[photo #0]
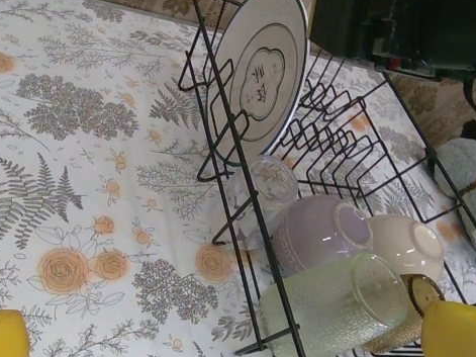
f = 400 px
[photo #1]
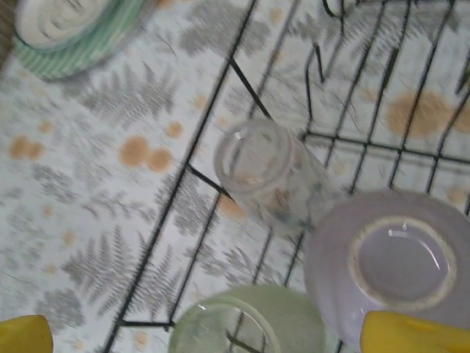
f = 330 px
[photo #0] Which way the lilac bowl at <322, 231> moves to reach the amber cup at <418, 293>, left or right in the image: right.
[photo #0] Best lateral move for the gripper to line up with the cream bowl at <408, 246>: right.
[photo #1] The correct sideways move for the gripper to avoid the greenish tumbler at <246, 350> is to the left.
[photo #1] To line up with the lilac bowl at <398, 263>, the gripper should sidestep right.
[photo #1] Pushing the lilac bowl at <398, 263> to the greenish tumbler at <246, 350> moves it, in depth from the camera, farther
